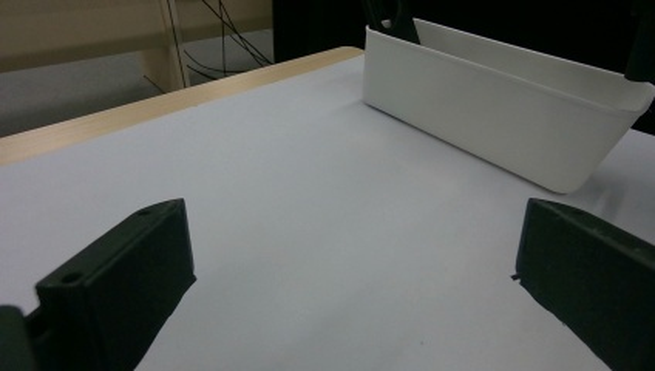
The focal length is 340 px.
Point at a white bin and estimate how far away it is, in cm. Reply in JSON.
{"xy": [533, 110], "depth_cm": 30.3}
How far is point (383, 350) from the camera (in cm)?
20.0
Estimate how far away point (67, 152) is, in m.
0.32
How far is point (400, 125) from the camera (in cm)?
41.6
